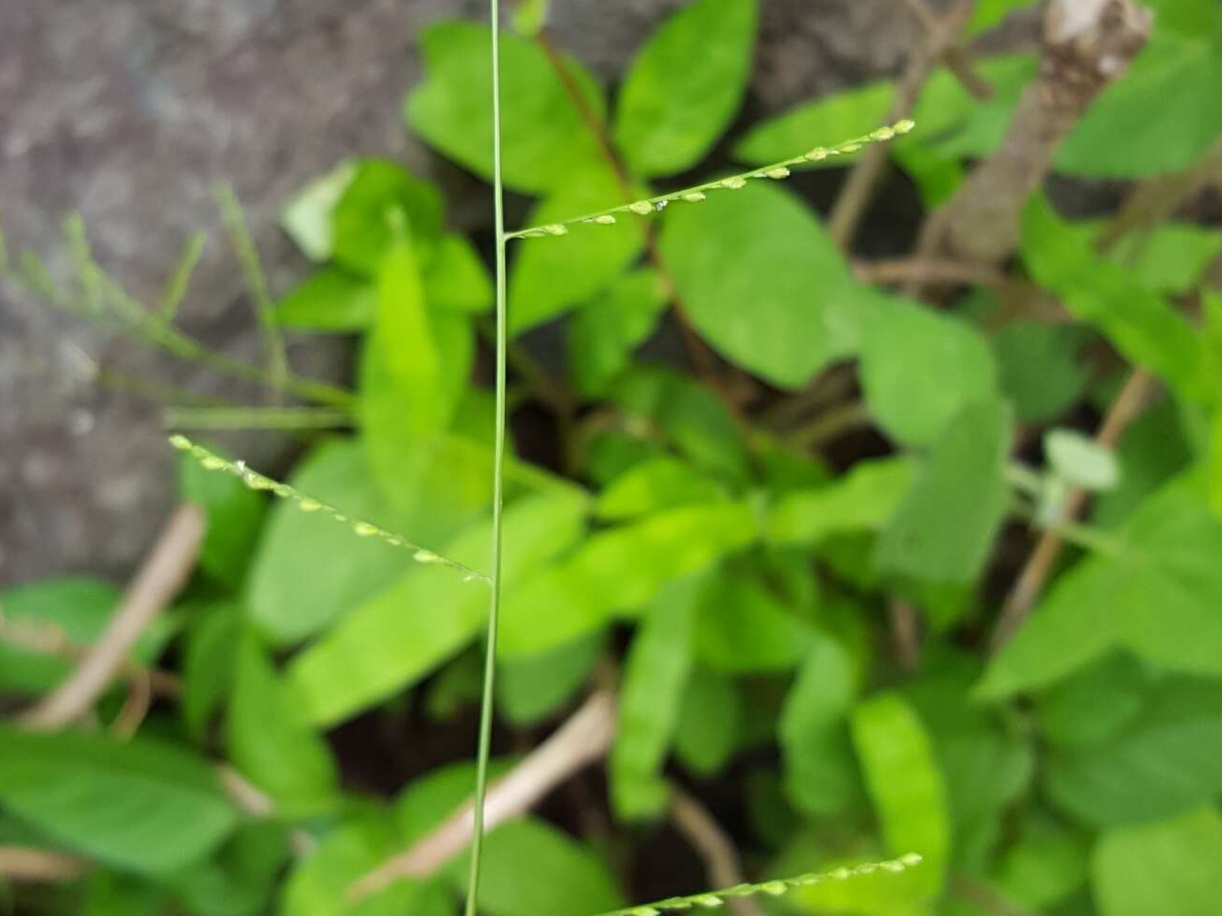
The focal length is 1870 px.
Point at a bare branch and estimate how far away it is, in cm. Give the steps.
Position in the image: (505, 793)
Edge pixels: (352, 902), (614, 714)
Span in the image = √((614 - 352)² + (902 - 714)²) = 322 px
True span ≈ 4.7 cm
Distance from the camera = focal length · true span / span in the image = 1870 · 4.7 / 322 = 27.3 cm
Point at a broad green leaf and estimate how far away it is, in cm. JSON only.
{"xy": [92, 788], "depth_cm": 26.6}
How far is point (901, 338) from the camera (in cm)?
24.6
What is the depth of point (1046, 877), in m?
0.261
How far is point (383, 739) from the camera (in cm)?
32.3
